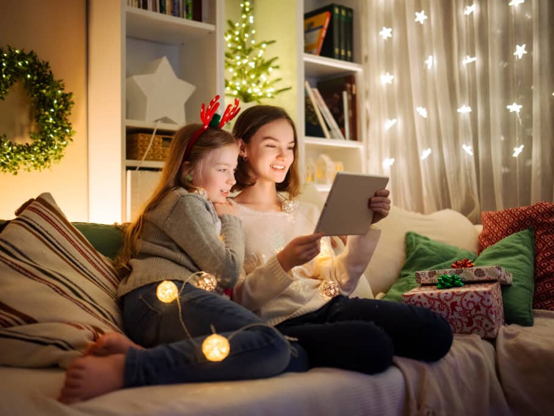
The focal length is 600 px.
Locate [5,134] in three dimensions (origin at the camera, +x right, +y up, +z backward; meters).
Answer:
(-1.24, 0.34, -2.72)

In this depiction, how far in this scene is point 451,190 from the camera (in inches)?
120

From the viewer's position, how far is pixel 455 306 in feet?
5.95

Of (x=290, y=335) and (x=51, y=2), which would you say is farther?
(x=51, y=2)

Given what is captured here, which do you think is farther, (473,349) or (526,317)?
(526,317)

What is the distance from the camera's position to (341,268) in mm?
1840

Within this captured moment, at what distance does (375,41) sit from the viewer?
11.4ft

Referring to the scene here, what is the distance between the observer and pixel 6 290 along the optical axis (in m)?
1.41

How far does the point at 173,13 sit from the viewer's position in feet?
9.57

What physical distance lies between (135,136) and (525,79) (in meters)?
1.82

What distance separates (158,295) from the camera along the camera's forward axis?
4.63ft

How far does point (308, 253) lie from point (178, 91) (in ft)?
5.21

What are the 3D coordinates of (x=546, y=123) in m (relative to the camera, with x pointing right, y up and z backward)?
(1.20, 0.38, -2.67)

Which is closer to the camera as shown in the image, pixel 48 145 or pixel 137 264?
pixel 137 264

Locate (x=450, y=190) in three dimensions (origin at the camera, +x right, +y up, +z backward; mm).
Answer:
(885, 87, -3058)

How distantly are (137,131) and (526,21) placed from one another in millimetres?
1874

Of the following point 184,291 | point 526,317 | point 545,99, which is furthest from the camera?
point 545,99

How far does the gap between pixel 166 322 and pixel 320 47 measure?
248 centimetres

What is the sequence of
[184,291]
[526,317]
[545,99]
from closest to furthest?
1. [184,291]
2. [526,317]
3. [545,99]

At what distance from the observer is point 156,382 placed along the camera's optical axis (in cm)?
117

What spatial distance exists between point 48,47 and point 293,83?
1271 millimetres

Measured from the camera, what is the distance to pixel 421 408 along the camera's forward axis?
1.39 meters

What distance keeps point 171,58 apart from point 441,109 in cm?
146
